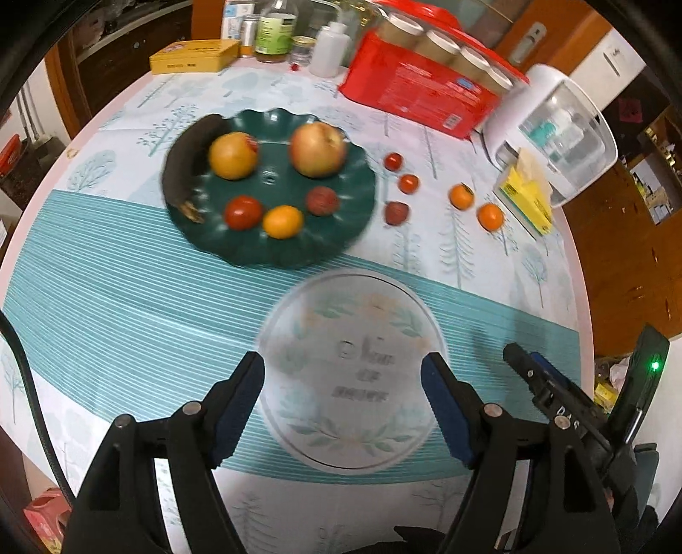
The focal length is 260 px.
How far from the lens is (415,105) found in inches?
14.67

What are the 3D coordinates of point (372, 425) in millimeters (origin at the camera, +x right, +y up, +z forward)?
(31, -128, 221)

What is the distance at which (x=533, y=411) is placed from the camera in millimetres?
279

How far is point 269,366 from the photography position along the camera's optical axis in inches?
8.47

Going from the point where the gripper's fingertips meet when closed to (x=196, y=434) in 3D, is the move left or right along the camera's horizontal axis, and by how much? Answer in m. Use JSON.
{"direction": "left", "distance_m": 0.043}

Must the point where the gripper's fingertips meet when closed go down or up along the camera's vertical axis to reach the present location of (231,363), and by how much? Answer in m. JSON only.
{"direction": "down", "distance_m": 0.029}

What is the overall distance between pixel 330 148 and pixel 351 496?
35.1 centimetres

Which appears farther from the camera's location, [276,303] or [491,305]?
[491,305]

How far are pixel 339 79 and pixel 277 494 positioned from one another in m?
0.665

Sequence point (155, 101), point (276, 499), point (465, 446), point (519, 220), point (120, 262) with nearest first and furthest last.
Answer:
1. point (465, 446)
2. point (276, 499)
3. point (120, 262)
4. point (155, 101)
5. point (519, 220)

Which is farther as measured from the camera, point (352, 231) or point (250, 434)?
point (352, 231)

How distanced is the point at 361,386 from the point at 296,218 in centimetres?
16.8

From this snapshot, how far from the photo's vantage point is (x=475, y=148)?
45.9 centimetres

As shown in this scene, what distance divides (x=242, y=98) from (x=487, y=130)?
1.688ft

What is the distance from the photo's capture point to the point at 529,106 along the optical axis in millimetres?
300

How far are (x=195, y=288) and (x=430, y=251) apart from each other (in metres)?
0.266

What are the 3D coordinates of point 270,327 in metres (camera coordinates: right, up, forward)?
(-0.062, -0.034, 0.227)

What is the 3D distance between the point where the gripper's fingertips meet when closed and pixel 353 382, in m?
0.113

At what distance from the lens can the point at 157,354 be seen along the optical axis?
0.187m

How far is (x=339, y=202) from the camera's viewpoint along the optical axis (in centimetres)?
28.4

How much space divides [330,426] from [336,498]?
0.253 feet

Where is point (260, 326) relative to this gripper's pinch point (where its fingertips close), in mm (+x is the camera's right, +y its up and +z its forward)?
(-70, 2, 94)

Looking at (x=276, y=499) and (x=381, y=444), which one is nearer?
(x=276, y=499)

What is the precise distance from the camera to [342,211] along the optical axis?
10.95 inches

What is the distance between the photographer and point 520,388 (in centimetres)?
28.4

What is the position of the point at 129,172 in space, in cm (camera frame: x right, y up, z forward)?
(-26.8, 14.9, 23.0)

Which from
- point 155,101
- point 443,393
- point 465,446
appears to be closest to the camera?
point 465,446
